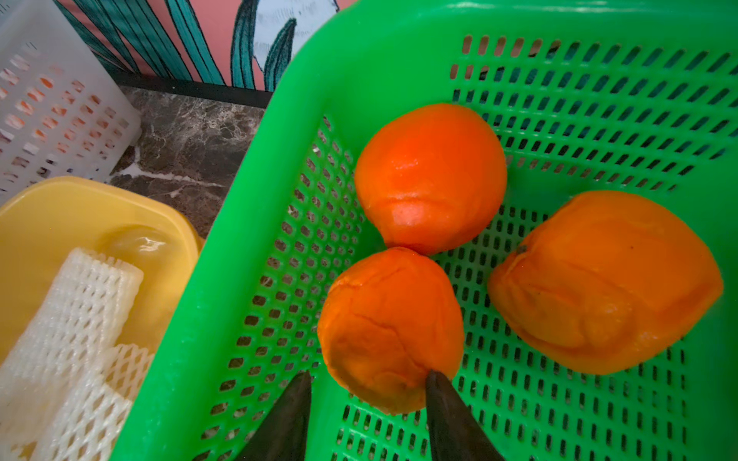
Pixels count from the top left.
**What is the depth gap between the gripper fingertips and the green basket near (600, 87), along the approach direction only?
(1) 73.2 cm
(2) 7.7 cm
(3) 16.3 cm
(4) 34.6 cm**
2

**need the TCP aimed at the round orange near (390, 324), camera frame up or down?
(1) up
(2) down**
1

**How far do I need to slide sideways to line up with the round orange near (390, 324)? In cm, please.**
Right 0.9 cm.

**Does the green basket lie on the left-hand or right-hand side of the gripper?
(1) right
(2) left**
1

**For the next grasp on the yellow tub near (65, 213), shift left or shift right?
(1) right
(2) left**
2

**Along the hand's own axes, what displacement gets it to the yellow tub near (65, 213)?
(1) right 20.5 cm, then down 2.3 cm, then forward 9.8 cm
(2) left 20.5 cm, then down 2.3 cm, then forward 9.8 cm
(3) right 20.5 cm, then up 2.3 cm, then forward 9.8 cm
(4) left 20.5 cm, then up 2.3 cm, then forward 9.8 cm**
4

